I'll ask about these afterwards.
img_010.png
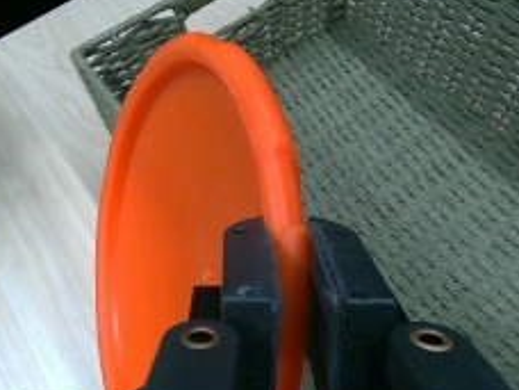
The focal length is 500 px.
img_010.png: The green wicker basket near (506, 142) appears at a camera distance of 16 inches.
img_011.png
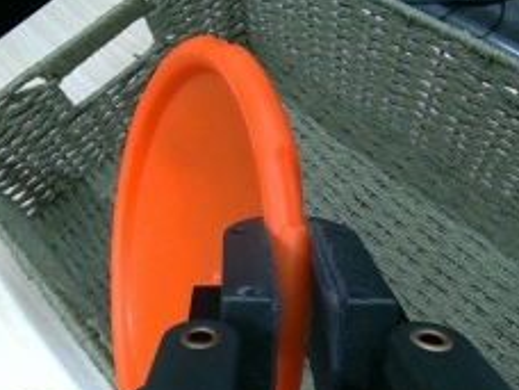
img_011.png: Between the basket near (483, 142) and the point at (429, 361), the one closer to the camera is the point at (429, 361).
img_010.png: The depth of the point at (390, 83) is 18 inches.
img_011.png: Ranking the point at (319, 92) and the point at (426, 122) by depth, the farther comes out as the point at (319, 92).
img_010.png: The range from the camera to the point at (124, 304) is 10 inches.
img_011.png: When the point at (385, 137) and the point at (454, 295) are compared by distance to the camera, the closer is the point at (454, 295).
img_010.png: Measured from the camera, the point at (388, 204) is 15 inches away.
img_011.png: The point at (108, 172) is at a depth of 16 inches.
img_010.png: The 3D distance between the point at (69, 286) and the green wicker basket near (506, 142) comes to 15 inches.
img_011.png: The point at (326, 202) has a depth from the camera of 15 inches.
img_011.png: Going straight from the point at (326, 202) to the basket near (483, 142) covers 4 inches.
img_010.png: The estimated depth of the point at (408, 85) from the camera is 18 inches.
